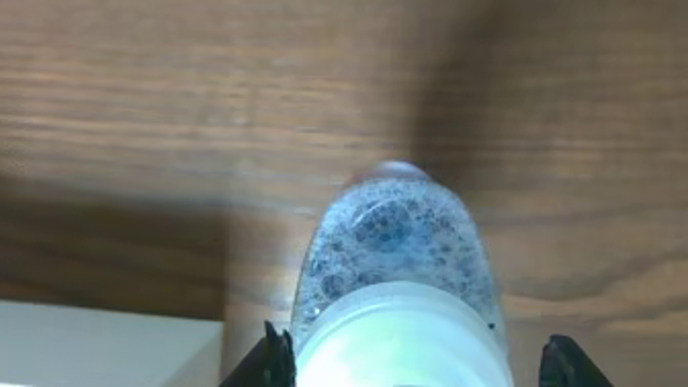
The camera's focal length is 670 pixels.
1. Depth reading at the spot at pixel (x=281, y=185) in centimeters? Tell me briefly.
Roughly 32.0 centimeters.
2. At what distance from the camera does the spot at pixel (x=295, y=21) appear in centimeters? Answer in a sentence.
The camera is 31.2 centimeters from the spot at pixel (x=295, y=21).
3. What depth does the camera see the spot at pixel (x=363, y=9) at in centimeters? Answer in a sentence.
The camera is 30.8 centimeters from the spot at pixel (x=363, y=9).
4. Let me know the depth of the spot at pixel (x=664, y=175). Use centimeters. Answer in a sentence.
Its depth is about 29.9 centimeters.
